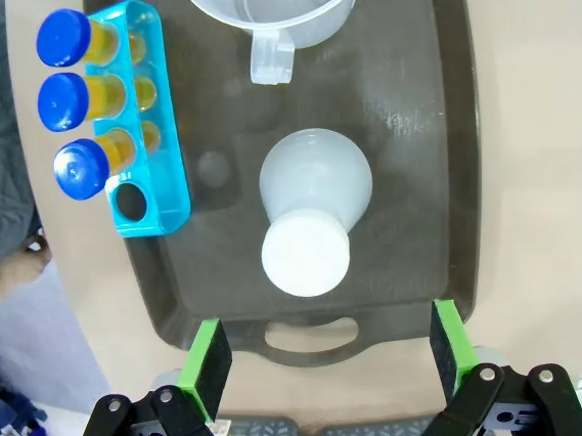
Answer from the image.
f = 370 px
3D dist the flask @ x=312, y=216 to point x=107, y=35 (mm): 177
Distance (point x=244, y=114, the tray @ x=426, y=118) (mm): 139
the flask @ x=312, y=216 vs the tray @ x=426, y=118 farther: tray
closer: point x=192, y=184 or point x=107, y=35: point x=107, y=35
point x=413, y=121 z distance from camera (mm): 265
